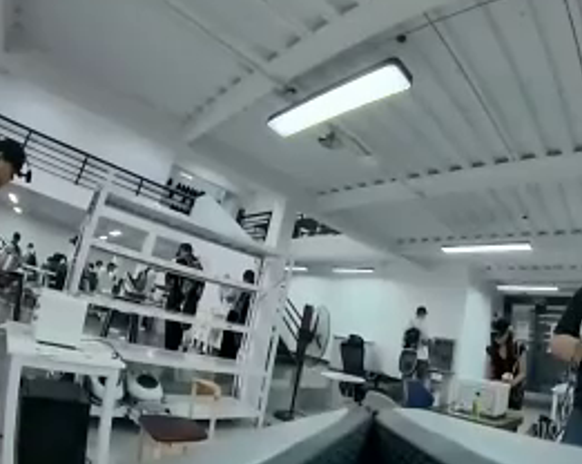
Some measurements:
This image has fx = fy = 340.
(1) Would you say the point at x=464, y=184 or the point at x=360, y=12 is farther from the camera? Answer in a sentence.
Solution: It's the point at x=464, y=184.
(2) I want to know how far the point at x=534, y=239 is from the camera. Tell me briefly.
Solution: Maybe 397 centimeters.
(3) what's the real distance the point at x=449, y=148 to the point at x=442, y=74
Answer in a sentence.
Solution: It's about 97 centimeters.
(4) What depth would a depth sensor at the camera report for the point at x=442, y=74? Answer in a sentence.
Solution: That's 201 centimeters.
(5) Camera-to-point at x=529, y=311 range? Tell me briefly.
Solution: 475 centimeters from the camera.
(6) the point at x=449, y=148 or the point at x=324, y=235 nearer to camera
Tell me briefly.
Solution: The point at x=449, y=148, I think.
